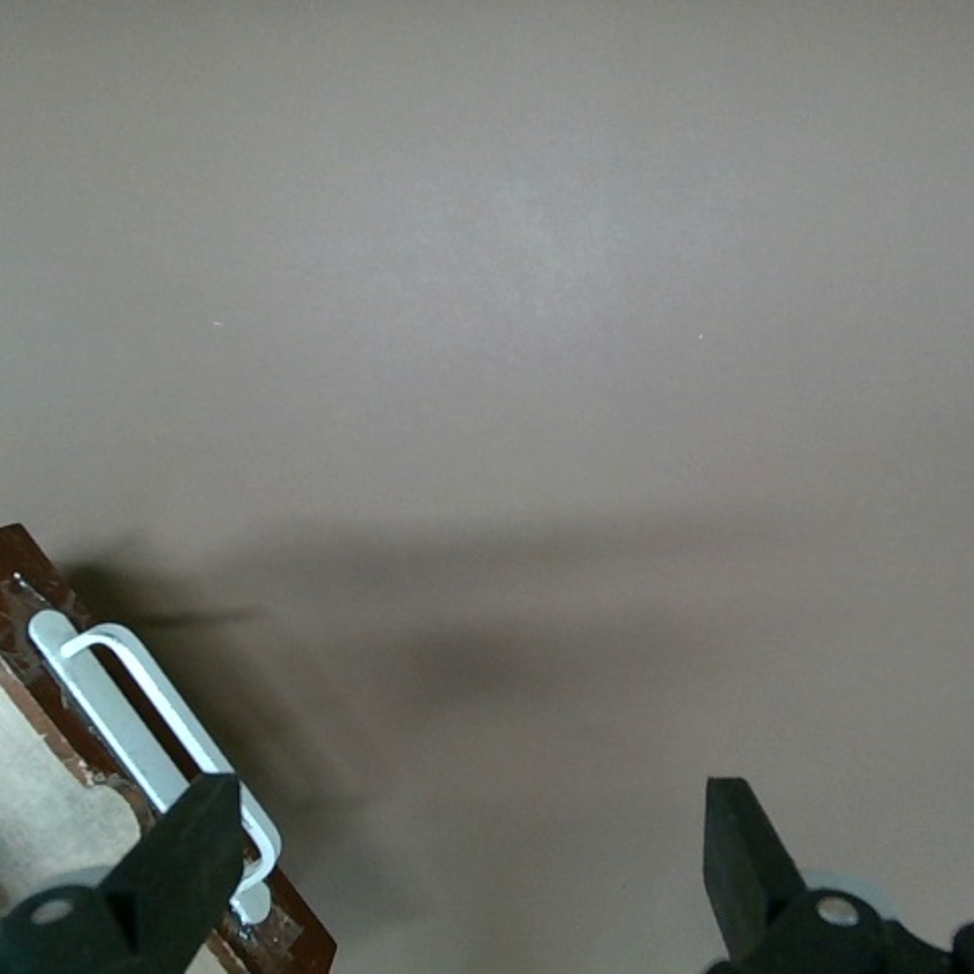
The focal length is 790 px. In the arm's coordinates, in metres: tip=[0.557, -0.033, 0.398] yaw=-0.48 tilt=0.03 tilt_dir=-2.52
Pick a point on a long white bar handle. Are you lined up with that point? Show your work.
Long white bar handle: at (65, 648)
Where the gripper would land: (511, 466)
Gap right in the picture ≈ -0.228 m
Gap up in the picture ≈ -0.068 m
Picture right, in the arm's axes = (cos(yaw), sin(yaw)) = (cos(-0.48), sin(-0.48)) = (0.887, -0.462)
Picture up, in the arm's axes = (-sin(yaw), cos(yaw)) = (0.462, 0.887)
Move = gap right × picture right + gap up × picture up = -0.228 × (0.887, -0.462) + (-0.068) × (0.462, 0.887) = (-0.234, 0.045) m
New position = tip + move = (0.557, -0.033) + (-0.234, 0.045) = (0.323, 0.012) m
Length of the move = √((-0.234)² + 0.045²) = 0.238 m
Lined up (within 0.02 m)? 0.238 ≥ 0.02, so no
